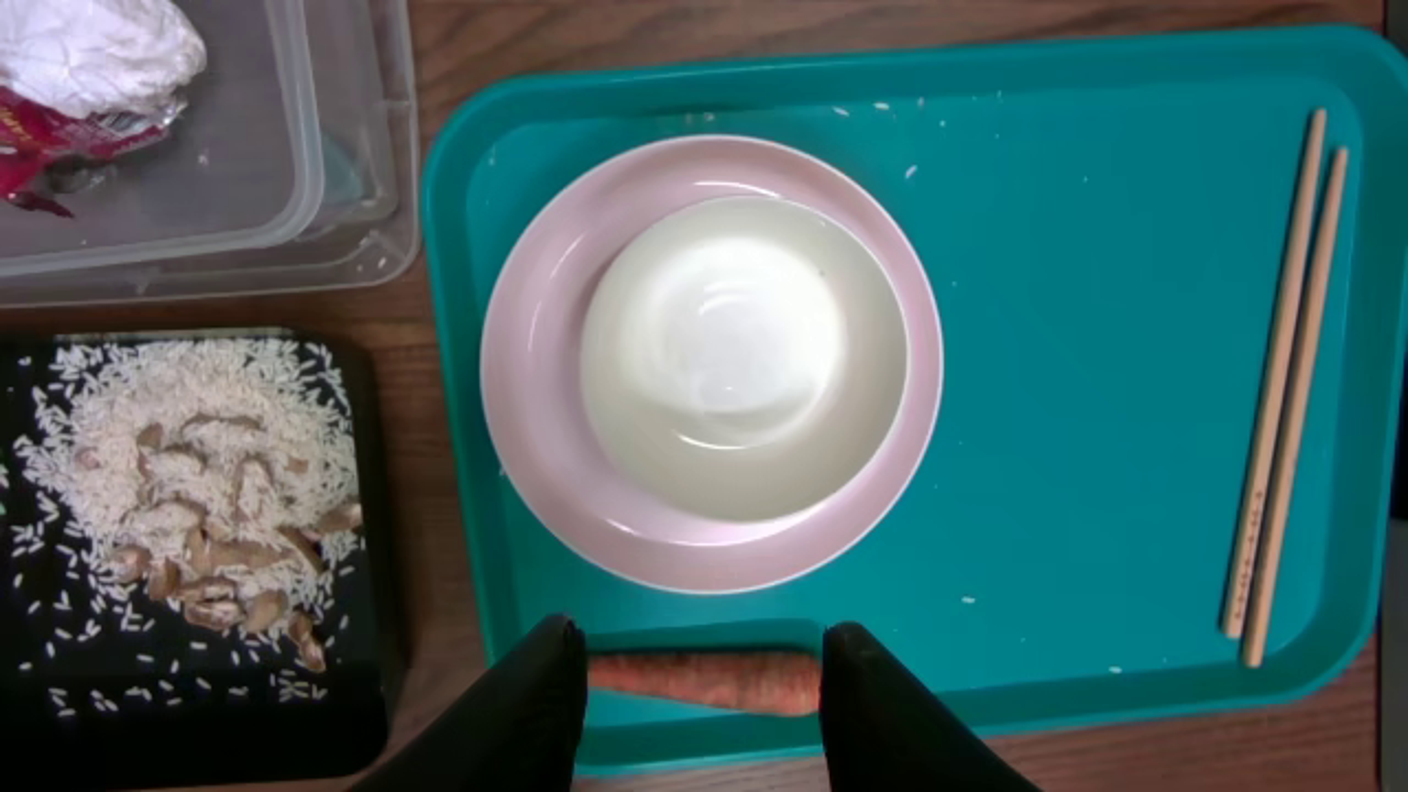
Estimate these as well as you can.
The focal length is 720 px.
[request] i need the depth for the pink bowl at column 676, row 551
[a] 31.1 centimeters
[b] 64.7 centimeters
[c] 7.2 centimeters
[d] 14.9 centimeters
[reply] [a]
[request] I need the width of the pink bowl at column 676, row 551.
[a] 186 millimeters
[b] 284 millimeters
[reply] [a]
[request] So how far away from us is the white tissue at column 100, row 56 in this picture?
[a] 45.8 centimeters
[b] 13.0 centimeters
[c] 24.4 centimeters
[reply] [c]
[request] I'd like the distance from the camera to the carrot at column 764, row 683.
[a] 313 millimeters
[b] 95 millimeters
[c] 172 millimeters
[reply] [a]
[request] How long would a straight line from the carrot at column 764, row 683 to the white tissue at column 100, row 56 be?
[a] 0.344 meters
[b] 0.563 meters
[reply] [a]
